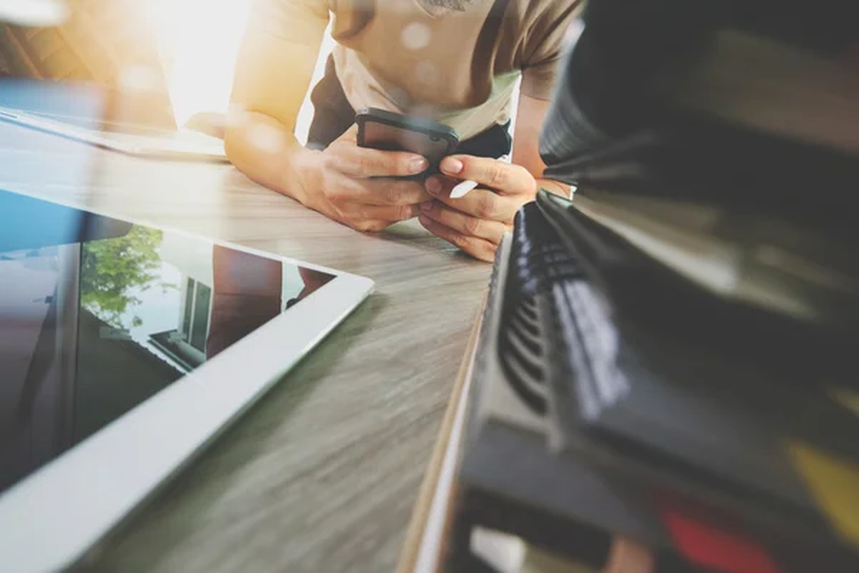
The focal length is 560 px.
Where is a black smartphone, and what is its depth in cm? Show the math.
Location: (405, 135)
Edge pixels: (355, 122), (455, 146)
Size in pixels = sqrt((455 - 355)^2 + (146 - 122)^2) = 103 px
Actual size ≈ 7.5 cm
Depth = focal length * actual size / size in pixels = 560 * 7.5 / 103 = 40.8 cm
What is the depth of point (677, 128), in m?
0.134
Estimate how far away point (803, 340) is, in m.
0.130
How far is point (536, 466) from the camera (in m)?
0.133
